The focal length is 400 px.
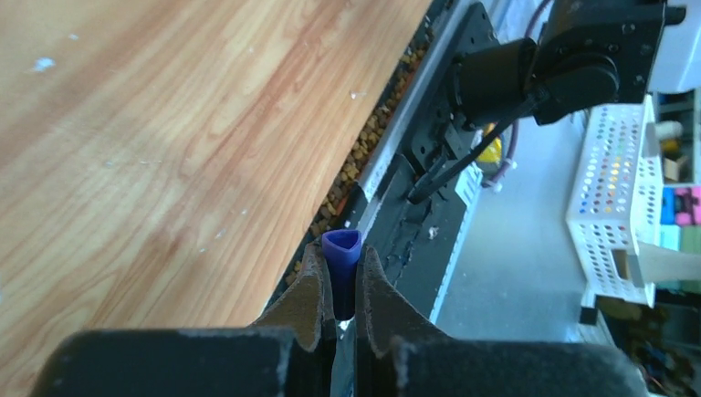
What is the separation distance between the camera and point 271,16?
8.50 inches

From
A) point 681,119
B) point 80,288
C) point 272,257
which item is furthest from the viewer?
point 681,119

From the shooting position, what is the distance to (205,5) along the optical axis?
0.189 meters

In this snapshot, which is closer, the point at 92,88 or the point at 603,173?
the point at 92,88

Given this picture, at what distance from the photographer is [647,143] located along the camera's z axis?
708 mm

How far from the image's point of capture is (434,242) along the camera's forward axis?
31.7cm

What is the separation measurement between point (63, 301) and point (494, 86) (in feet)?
0.998

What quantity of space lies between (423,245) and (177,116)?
0.657 feet

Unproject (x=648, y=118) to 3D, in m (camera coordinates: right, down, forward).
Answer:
(0.511, -0.138, 0.673)

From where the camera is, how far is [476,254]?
0.375m

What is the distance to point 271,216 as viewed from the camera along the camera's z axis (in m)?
0.211

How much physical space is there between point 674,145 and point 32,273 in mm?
4752

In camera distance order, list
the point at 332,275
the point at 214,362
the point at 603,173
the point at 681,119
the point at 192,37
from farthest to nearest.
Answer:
the point at 681,119, the point at 603,173, the point at 192,37, the point at 332,275, the point at 214,362

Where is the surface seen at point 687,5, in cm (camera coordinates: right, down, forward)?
(19.4, -11.1, 22.8)

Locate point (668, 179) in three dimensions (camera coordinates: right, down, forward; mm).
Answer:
(2829, -170, 3476)

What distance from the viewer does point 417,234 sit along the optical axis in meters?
0.299

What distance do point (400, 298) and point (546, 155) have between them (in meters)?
0.508

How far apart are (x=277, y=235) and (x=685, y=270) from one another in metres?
0.608

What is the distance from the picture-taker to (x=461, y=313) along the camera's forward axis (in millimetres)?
352

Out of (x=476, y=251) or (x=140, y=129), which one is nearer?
(x=140, y=129)

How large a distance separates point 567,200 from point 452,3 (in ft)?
1.194

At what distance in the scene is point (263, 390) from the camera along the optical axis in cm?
3.1

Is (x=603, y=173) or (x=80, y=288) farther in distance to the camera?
(x=603, y=173)
